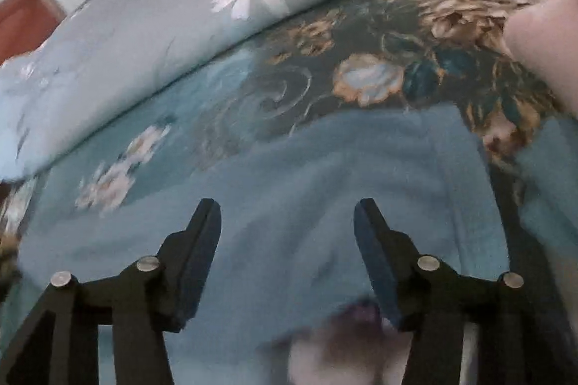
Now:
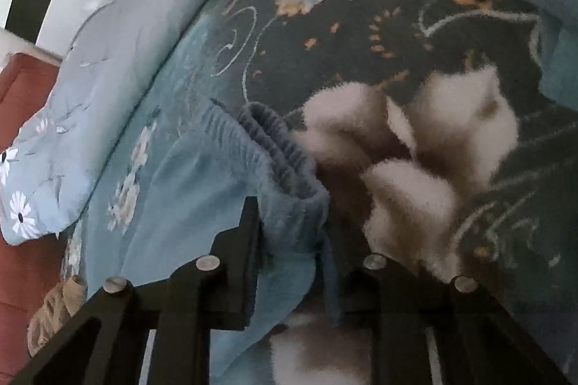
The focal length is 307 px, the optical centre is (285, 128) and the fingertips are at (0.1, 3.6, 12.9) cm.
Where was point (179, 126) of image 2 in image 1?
[204, 147]
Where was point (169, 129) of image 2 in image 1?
[188, 144]
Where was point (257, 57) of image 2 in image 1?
[307, 122]
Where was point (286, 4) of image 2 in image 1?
[344, 87]
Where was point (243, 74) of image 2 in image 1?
[289, 131]
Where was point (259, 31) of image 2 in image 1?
[312, 99]
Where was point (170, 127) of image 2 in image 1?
[190, 142]
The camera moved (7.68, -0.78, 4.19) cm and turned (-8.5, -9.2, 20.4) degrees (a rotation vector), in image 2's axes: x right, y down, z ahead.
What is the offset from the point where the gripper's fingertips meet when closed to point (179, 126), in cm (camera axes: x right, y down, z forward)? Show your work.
In image 1: (204, 147)
Lens distortion: small
Without the rotation = (204, 147) rotated by (8.5, 9.2, -20.4) degrees = (258, 120)
Shift in x = 258 - 179 = 79 px
Pixels from centre = 258 - 285 = -27 px
Depth = (focal length · move right - pixels from centre · move ahead) / shift = (307 · 7.68 - (-27) · 4.19) / 79 = (2357.76 - (-113.13)) / 79 = 2470.89 / 79 = 31.3 cm
Right of the camera ≈ -11.3 cm
Down from the camera ≈ -0.2 cm
Offset = (right, down, depth) - fingertips = (-11.3, -0.2, 31.3) - (0.1, 3.6, 12.9) = (-11.4, -3.8, 18.4) cm
Between the fingers? no
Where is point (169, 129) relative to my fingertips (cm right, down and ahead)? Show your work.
In image 1: (188, 144)
Lens distortion: small
Without the rotation = (188, 144) rotated by (8.5, 9.2, -20.4) degrees = (243, 123)
Shift in x = 243 - 169 = 74 px
Pixels from centre = 243 - 285 = -42 px
Depth = (focal length · move right - pixels from centre · move ahead) / shift = (307 · 7.68 - (-42) · 4.19) / 74 = (2357.76 - (-175.98)) / 74 = 2533.74 / 74 = 34.2 cm
Right of the camera ≈ -13.7 cm
Down from the camera ≈ 0.2 cm
Offset = (right, down, depth) - fingertips = (-13.7, 0.2, 34.2) - (0.1, 3.6, 12.9) = (-13.8, -3.4, 21.3) cm
Between the fingers? no
